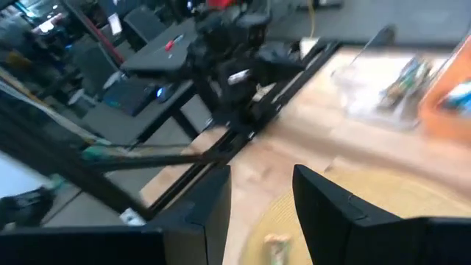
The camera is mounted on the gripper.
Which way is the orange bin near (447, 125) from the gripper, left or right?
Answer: Looks like right.
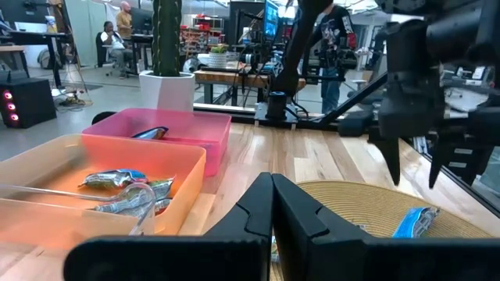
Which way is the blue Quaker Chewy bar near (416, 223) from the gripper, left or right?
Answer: Looks like right.
